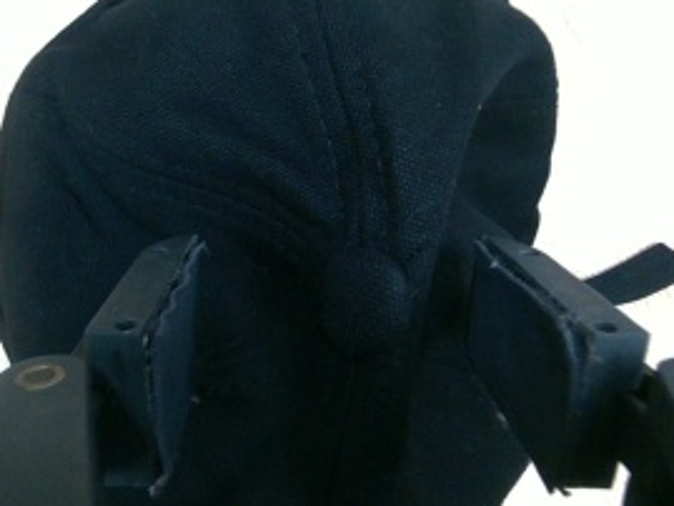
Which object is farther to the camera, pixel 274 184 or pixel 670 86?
pixel 670 86

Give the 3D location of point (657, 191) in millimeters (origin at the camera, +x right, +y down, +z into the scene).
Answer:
(128, -25, 229)

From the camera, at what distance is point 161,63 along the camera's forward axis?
0.311 ft

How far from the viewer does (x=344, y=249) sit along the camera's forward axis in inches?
3.61

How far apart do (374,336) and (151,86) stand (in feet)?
0.194

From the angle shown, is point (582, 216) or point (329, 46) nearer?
point (329, 46)

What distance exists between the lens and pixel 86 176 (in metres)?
0.107

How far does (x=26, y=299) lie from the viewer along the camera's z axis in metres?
0.118

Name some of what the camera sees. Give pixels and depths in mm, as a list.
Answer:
- top button (364, 294): 90 mm

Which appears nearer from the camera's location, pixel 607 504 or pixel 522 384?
pixel 522 384

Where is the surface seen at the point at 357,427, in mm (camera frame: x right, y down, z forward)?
(3, 29, 93)

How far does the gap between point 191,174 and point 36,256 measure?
0.048 m

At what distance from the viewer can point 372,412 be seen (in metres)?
0.093

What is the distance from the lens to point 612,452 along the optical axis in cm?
7.5

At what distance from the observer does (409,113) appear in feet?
0.296

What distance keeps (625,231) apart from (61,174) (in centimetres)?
20.9

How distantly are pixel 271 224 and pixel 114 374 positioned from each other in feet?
0.123

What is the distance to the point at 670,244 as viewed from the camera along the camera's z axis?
0.762 ft
